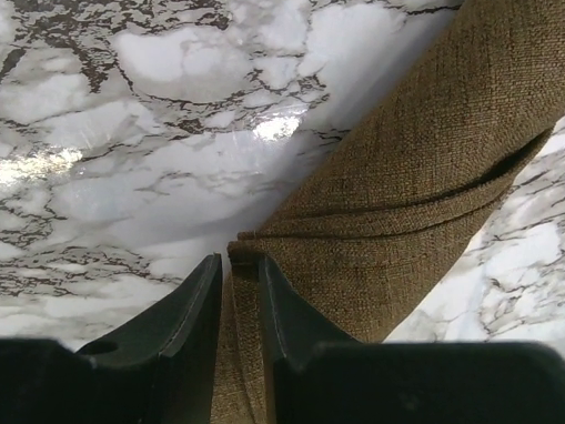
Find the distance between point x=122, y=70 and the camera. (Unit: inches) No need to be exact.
approx. 5 in
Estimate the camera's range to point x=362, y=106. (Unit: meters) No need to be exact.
approx. 0.15 m
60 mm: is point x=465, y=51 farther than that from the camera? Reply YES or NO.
YES
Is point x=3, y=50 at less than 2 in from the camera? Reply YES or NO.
NO
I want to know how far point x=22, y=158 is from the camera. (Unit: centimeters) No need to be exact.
approx. 13 cm
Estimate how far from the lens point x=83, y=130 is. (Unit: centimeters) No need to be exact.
approx. 13 cm
